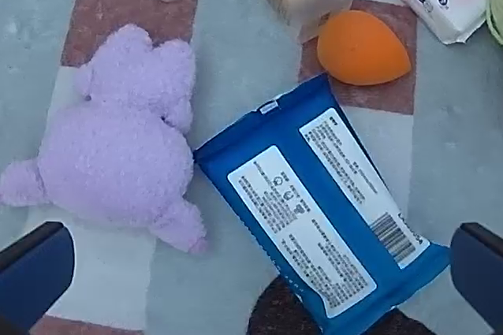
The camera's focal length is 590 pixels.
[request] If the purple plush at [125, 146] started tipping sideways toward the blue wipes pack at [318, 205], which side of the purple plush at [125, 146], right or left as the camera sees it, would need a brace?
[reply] Right
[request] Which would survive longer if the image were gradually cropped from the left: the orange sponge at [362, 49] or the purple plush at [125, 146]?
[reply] The orange sponge
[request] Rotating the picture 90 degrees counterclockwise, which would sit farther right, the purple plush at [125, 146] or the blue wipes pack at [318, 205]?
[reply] The blue wipes pack
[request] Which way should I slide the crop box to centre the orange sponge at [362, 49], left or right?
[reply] Right
